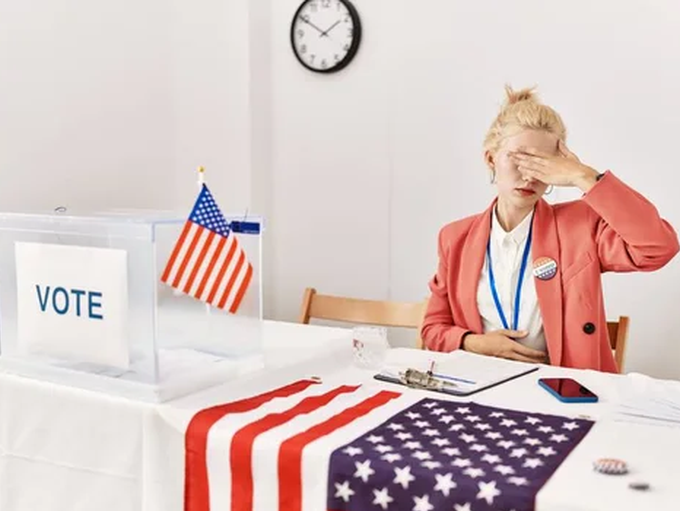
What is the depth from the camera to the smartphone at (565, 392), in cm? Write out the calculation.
Edge pixels: (538, 380), (598, 400)
Physical size parallel to the image plane: about 11.9 cm
Size in pixels = sqrt((598 - 538)^2 + (400 - 380)^2) = 63 px
Focal length: about 840 px
Distance = focal length * physical size / size in pixels = 840 * 11.9 / 63 = 158.7 cm
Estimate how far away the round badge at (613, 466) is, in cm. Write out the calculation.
Edge pixels: (592, 465), (628, 467)
Physical size parallel to the image plane: about 4.9 cm
Size in pixels = sqrt((628 - 592)^2 + (467 - 465)^2) = 36 px
Distance = focal length * physical size / size in pixels = 840 * 4.9 / 36 = 114.3 cm
